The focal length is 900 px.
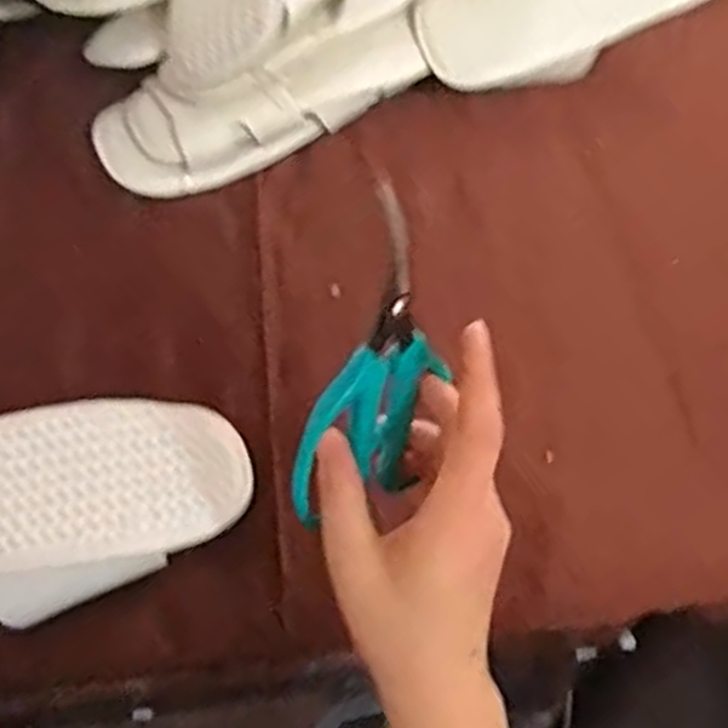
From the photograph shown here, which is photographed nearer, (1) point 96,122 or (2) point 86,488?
(2) point 86,488

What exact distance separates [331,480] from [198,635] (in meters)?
0.18

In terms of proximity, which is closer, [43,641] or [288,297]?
[43,641]

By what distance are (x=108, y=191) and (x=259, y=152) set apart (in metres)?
0.12

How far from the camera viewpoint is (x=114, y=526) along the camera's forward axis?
472mm

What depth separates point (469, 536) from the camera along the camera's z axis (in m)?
0.36

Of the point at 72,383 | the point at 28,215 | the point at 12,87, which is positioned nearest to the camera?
the point at 72,383

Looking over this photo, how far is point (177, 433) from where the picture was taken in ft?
1.70

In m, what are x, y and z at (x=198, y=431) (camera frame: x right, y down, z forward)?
(-0.094, 0.038, 0.518)

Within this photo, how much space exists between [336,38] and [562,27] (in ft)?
0.59

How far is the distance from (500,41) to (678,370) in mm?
298

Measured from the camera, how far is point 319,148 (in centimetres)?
71.1

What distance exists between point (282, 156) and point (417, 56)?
0.13 meters

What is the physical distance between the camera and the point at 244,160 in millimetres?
707

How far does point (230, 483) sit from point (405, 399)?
5.33 inches

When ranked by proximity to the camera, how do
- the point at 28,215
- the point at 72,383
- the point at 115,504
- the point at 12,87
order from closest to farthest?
the point at 115,504 → the point at 72,383 → the point at 28,215 → the point at 12,87

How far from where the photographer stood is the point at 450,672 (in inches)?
14.52

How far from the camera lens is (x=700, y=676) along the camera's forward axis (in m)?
1.22

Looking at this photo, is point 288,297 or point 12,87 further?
point 12,87

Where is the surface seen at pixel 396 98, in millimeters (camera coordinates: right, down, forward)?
(27, -216, 734)

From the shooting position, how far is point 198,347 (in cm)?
63.6

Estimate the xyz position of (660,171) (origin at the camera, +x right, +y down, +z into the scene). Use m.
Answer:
(0.234, -0.152, 0.702)

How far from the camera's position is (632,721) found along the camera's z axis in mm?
1240
